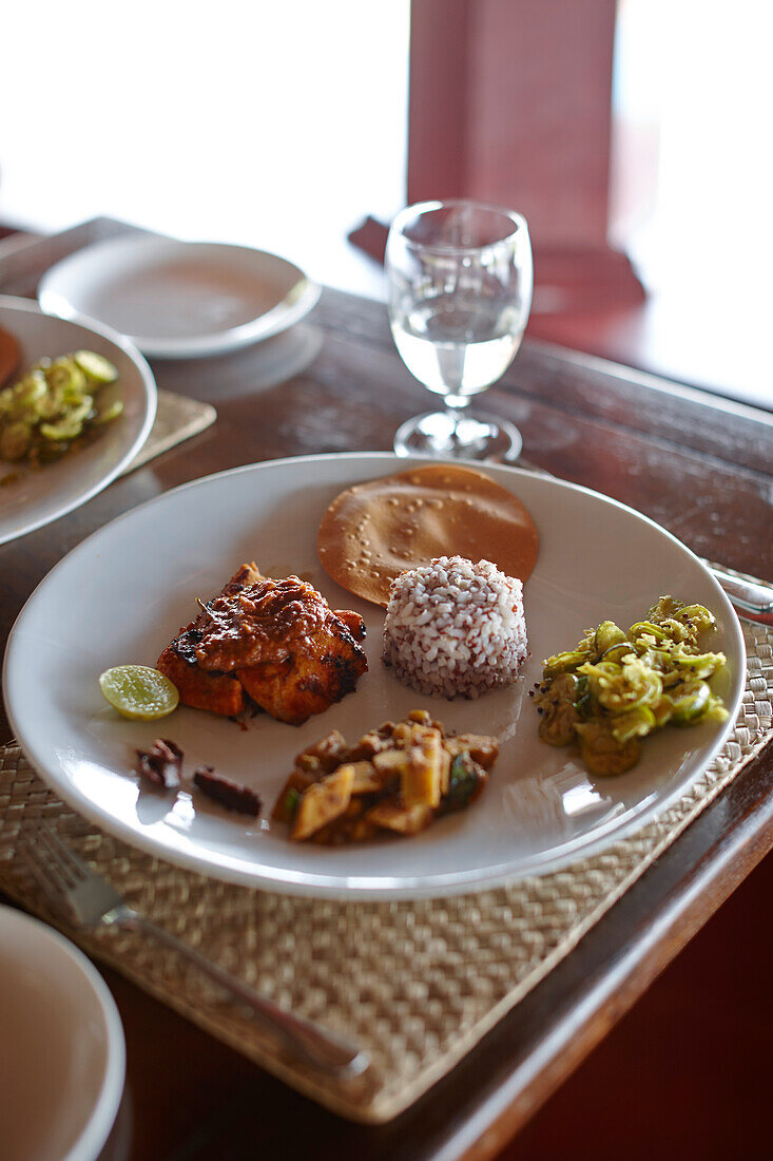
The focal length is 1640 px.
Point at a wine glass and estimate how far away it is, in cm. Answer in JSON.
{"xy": [459, 320], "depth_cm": 90.7}
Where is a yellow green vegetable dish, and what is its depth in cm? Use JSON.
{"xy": [631, 685], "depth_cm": 68.8}
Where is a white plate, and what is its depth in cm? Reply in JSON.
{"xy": [180, 292], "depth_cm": 109.6}
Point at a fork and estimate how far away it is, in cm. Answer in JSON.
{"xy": [113, 910], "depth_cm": 65.2}
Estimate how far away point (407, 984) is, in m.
0.632
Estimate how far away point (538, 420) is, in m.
0.968
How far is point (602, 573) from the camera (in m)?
0.790
